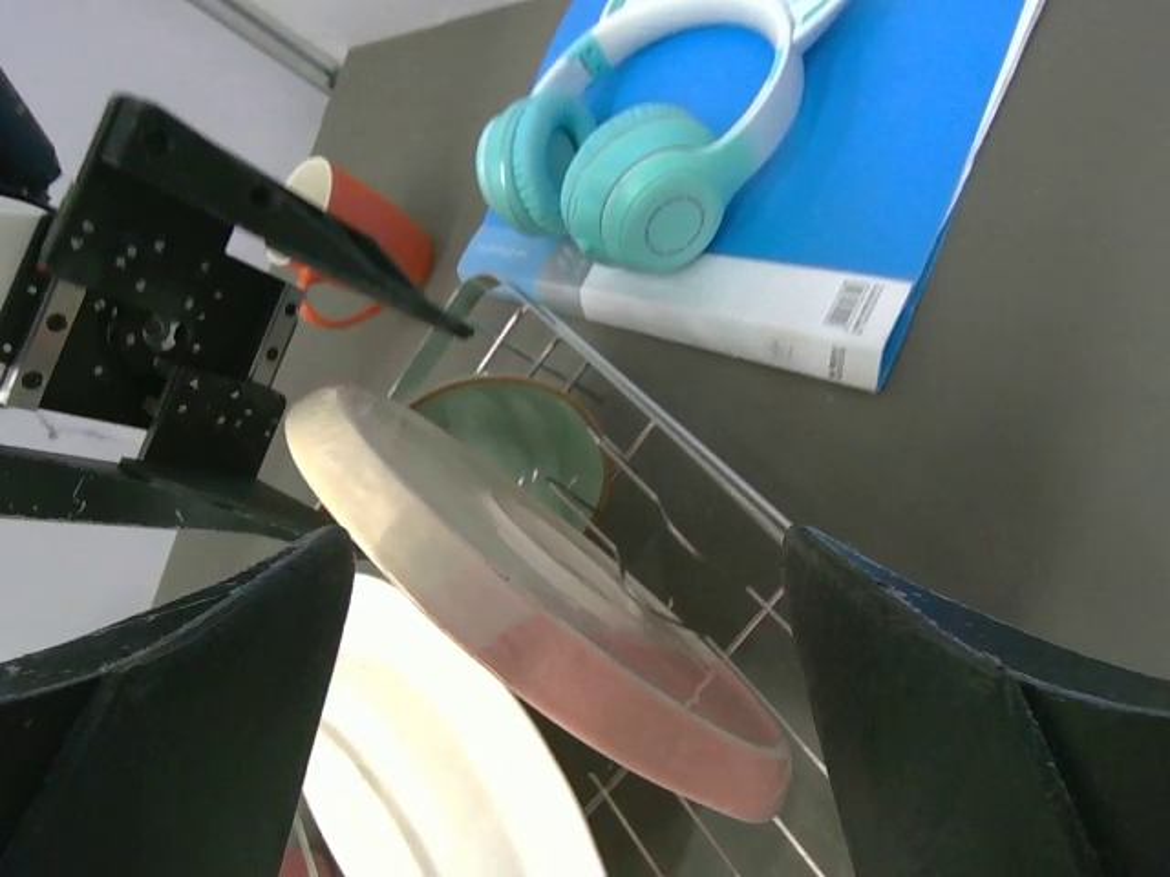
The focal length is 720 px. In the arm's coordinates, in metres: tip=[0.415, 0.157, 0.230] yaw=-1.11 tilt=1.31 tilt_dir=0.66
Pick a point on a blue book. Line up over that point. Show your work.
Blue book: pixel (878, 163)
Spot straight below the gripper: (863, 634)
Offset right in the picture ≈ 0.043 m
Offset up in the picture ≈ 0.219 m
Picture right, in the arm's axes = (cos(yaw), sin(yaw)) = (cos(-1.11), sin(-1.11)) = (0.445, -0.896)
Picture up, in the arm's axes = (-sin(yaw), cos(yaw)) = (0.896, 0.445)
Move = offset right × picture right + offset up × picture up = 0.043 × (0.445, -0.896) + 0.219 × (0.896, 0.445) = (0.215, 0.059) m
Target = tip + move = (0.415, 0.157) + (0.215, 0.059) = (0.630, 0.216) m
Length of the move = √(0.215² + 0.059²) = 0.223 m
Lined up to begin with (within 0.02 m)? 0.223 ≥ 0.02, so no
